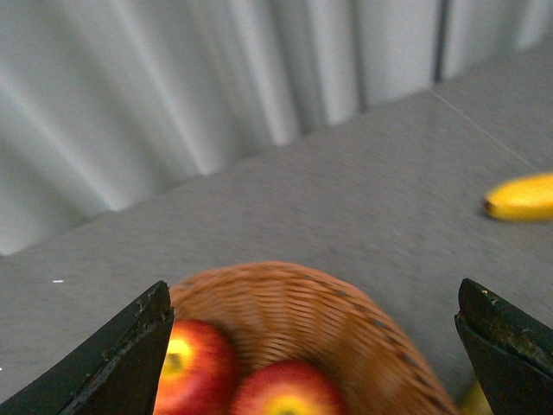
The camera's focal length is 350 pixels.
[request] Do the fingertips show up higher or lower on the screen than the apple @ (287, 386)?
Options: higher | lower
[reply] higher
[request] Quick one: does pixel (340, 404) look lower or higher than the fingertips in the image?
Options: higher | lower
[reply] lower
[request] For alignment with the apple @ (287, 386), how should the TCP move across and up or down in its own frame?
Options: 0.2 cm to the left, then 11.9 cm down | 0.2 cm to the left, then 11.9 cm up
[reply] 0.2 cm to the left, then 11.9 cm down
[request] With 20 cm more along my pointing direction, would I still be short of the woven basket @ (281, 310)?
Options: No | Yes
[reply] No
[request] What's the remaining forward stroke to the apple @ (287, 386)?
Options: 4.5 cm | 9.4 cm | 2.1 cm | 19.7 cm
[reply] 4.5 cm
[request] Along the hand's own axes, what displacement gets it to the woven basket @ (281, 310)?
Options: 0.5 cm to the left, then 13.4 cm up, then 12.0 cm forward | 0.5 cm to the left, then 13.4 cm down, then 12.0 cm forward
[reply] 0.5 cm to the left, then 13.4 cm down, then 12.0 cm forward
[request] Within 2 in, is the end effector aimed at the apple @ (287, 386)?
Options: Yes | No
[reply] No
